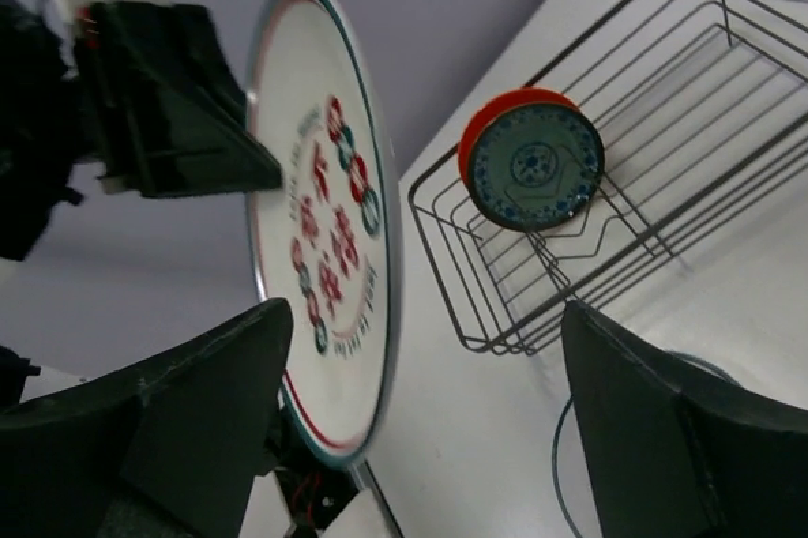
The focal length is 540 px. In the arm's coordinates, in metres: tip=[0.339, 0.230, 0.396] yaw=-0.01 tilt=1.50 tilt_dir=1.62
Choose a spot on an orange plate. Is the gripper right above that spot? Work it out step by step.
Orange plate: at (522, 96)
Where the gripper would land: (743, 500)
Offset right in the image ~ -0.075 m
Offset up in the image ~ 0.366 m
Image right, in the arm's axes = (cos(yaw), sin(yaw)) = (cos(-0.01), sin(-0.01)) = (1.000, -0.010)
Image up, in the arm's axes = (-sin(yaw), cos(yaw)) = (0.010, 1.000)
Move = offset right * image right + offset up * image up = -0.075 * (1.000, -0.010) + 0.366 * (0.010, 1.000) = (-0.071, 0.367) m
New position = tip + move = (0.339, 0.230) + (-0.071, 0.367) = (0.268, 0.597) m
Distance to move = sqrt((-0.071)**2 + 0.367**2) = 0.374 m
Lined up (within 0.02 m)? 0.374 >= 0.02, so no
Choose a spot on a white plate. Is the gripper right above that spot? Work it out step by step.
White plate: at (314, 112)
Where the gripper would land: (743, 500)
Offset right in the image ~ -0.046 m
Offset up in the image ~ 0.095 m
Image right, in the arm's axes = (cos(yaw), sin(yaw)) = (cos(-0.01), sin(-0.01)) = (1.000, -0.010)
Image up, in the arm's axes = (-sin(yaw), cos(yaw)) = (0.010, 1.000)
Move = offset right * image right + offset up * image up = -0.046 * (1.000, -0.010) + 0.095 * (0.010, 1.000) = (-0.045, 0.095) m
New position = tip + move = (0.339, 0.230) + (-0.045, 0.095) = (0.294, 0.325) m
Distance to move = sqrt((-0.045)**2 + 0.095**2) = 0.105 m
Lined up (within 0.02 m)? 0.105 >= 0.02, so no
